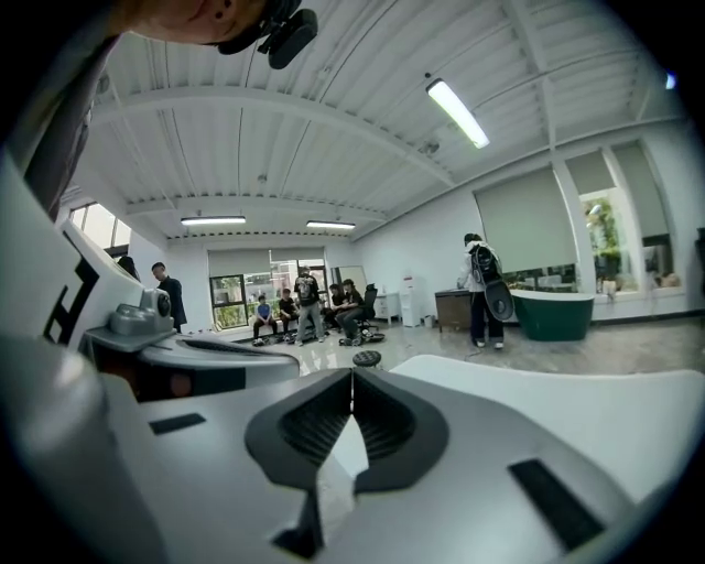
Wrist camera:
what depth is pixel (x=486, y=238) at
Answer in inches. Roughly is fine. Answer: 100 in.
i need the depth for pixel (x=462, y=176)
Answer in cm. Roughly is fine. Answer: 245 cm.
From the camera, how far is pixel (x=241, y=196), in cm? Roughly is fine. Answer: 241 cm.
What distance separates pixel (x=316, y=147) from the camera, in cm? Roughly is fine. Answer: 178 cm.
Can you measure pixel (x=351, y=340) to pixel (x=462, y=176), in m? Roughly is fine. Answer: 3.69 m.
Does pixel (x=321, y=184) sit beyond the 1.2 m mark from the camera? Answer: Yes.
